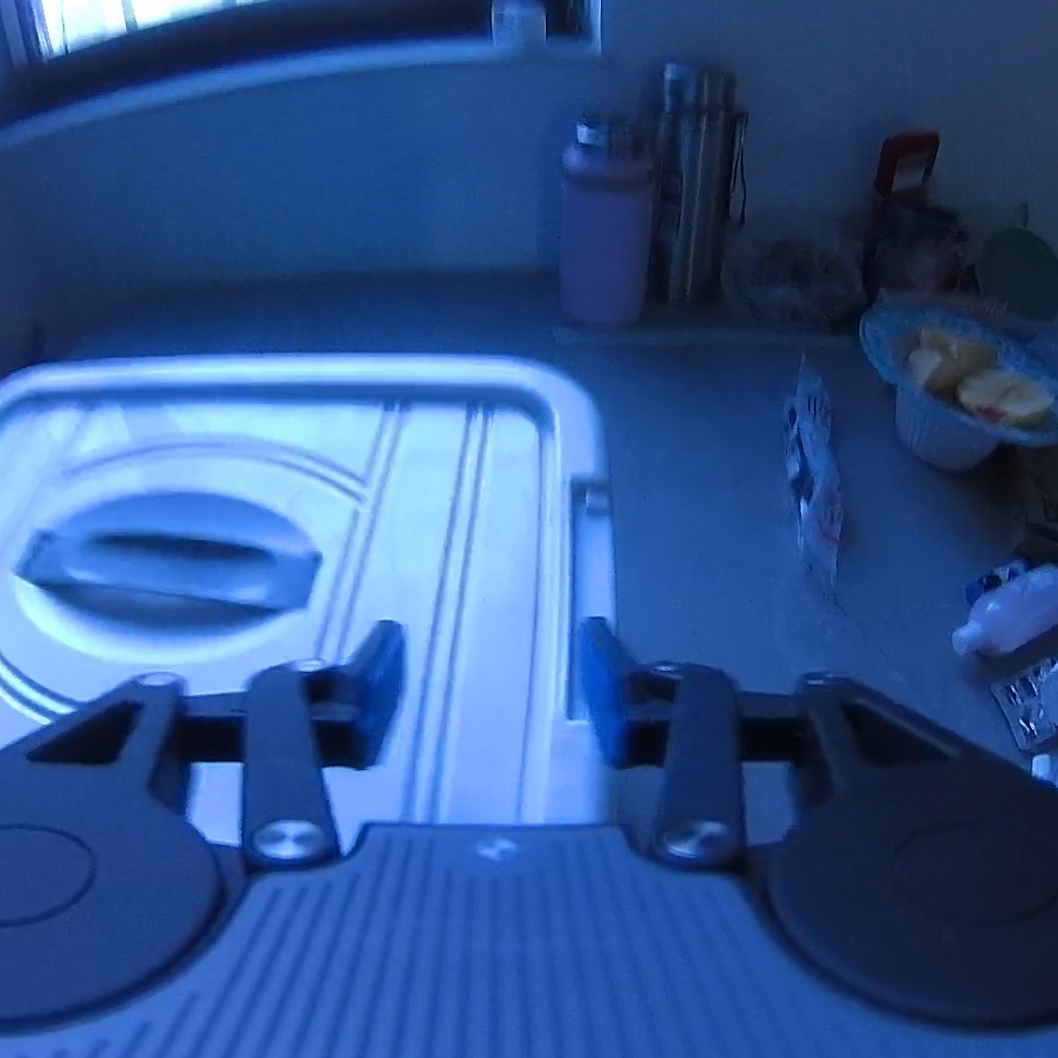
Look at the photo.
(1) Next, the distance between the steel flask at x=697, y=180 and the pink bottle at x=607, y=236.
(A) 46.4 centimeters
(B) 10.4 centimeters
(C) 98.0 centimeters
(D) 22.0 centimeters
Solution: (B)
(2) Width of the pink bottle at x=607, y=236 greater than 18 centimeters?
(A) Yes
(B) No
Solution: (B)
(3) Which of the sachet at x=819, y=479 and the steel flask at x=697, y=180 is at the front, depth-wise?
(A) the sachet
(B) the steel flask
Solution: (A)
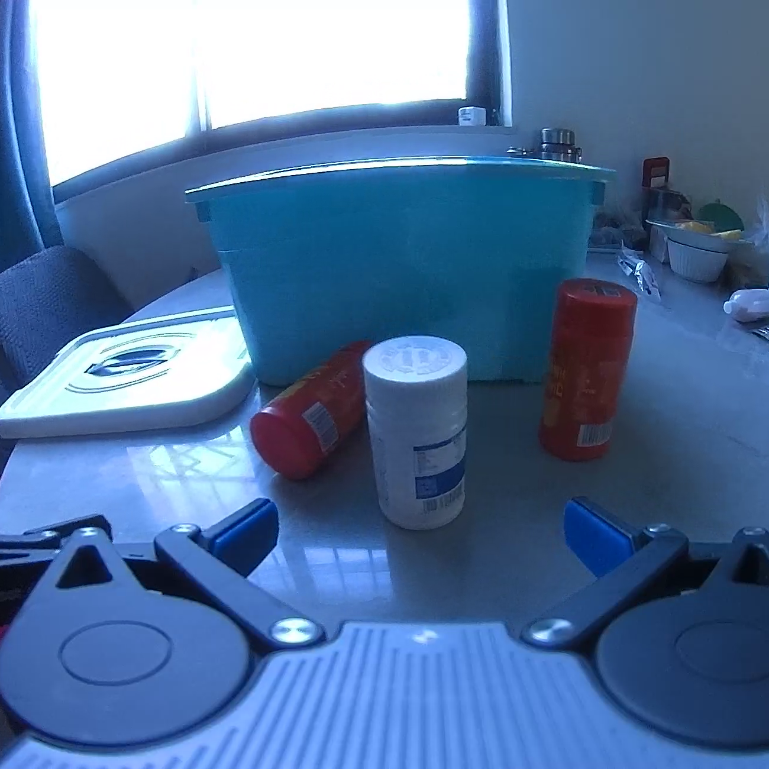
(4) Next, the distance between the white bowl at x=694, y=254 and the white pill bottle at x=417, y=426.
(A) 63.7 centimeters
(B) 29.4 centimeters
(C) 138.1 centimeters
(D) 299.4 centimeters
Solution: (A)
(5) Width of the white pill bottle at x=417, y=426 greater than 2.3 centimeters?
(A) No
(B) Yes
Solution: (B)
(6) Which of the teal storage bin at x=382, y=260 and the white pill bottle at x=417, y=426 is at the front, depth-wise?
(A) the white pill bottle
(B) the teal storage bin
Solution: (A)
